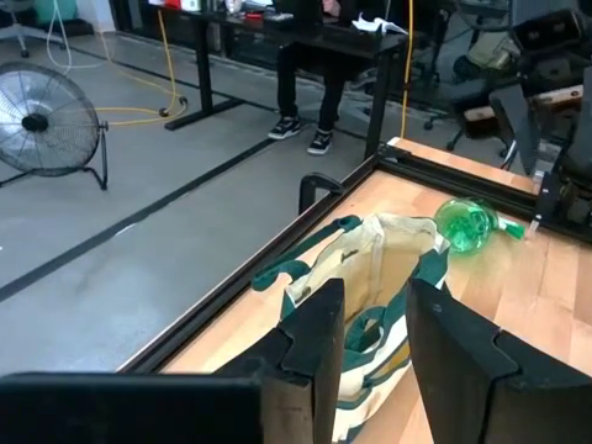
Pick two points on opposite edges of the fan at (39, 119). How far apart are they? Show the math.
True size ≈ 54.0 cm
Endpoints: (38, 175), (40, 67)
Size in the image = √((40 − 38)² + (175 − 67)²) = 108 px
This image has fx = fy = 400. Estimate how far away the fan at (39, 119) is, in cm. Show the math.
Depth = focal length × true size / size in the image = 400 × 54.0 / 108 = 200.0 cm
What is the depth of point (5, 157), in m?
1.99
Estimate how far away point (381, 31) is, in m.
2.35
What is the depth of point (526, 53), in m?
0.33
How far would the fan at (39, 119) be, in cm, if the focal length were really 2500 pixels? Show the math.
Depth = focal length × true size / size in the image = 2500 × 54.0 / 108 = 1250.0 cm
